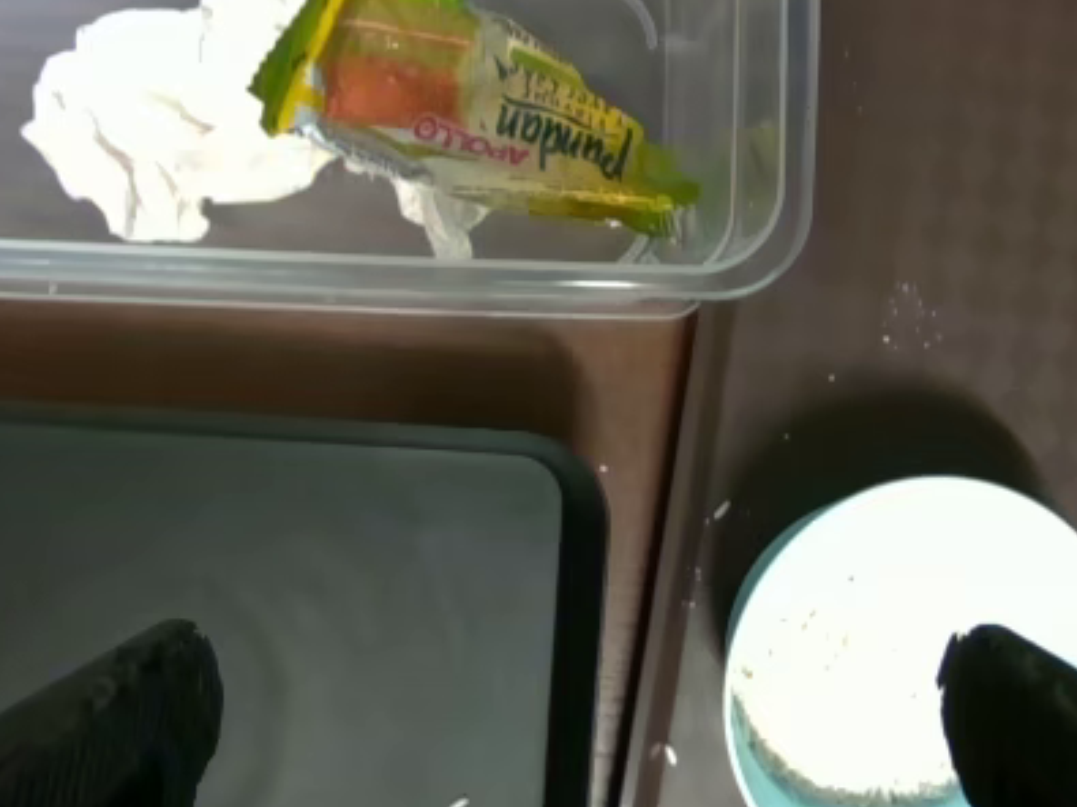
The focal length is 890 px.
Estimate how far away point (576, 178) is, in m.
0.250
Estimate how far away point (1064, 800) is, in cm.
7.6
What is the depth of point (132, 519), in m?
0.271
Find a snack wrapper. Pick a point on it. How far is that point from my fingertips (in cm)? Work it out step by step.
Where the fingertips would meet: pixel (570, 671), depth ≈ 9.5 cm
Snack wrapper: pixel (404, 74), depth ≈ 22.5 cm
Ahead = object depth - fingertip depth = 22.5 - 9.5 = 13.0 cm
Right of the fingertips ≈ -4.3 cm
Down from the fingertips ≈ -10.6 cm
Straight-line distance = sqrt(ahead^2 + right^2 + down^2) = sqrt(13.0^2 + (-4.3)^2 + (-10.6)^2) = 17.3 cm
